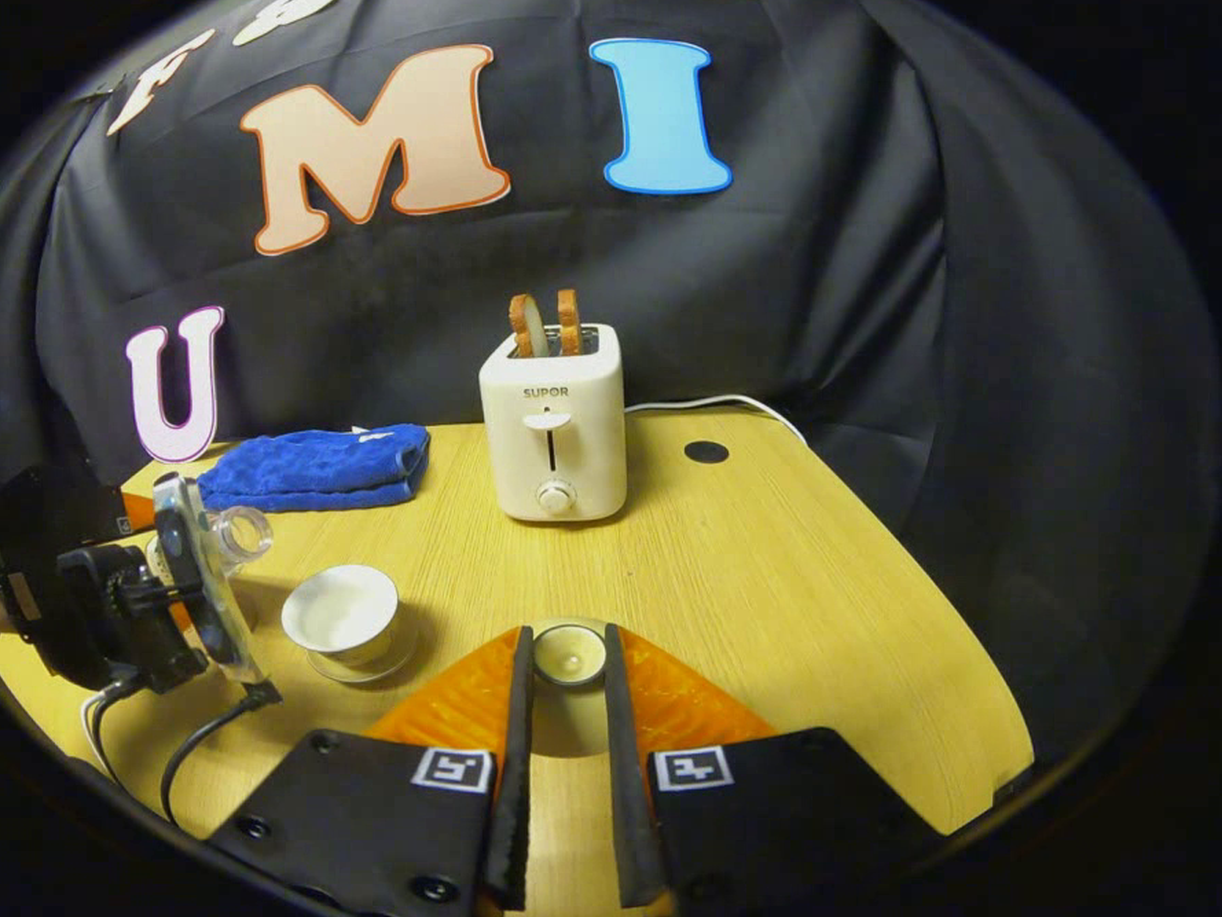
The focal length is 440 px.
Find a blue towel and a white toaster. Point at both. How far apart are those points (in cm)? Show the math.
Blue towel: pixel (311, 469), depth ≈ 48.1 cm
White toaster: pixel (554, 396), depth ≈ 33.9 cm
Offset in the image plane ≈ 32.1 cm
Depth offset = 48.1 − 33.9 = 14.2 cm
Straight-line distance = √(offset in the image plane² + depth offset²) = √(32.1² + 14.2²) = 35.1 cm
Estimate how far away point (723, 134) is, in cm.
40.8
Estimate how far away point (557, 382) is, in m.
0.336
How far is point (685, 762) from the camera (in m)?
0.063
